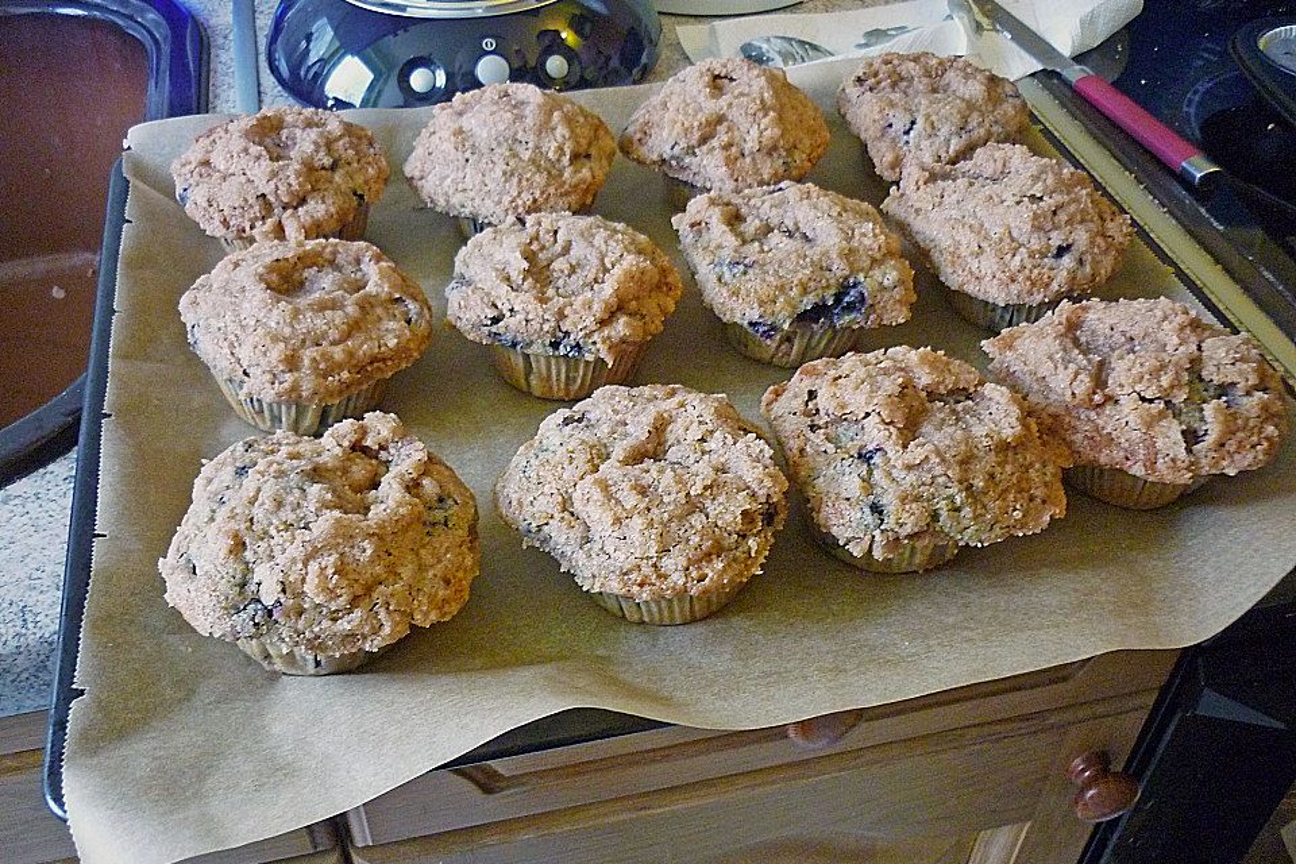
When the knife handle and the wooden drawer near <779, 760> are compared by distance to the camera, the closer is the wooden drawer.
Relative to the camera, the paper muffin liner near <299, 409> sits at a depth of 677 millimetres.
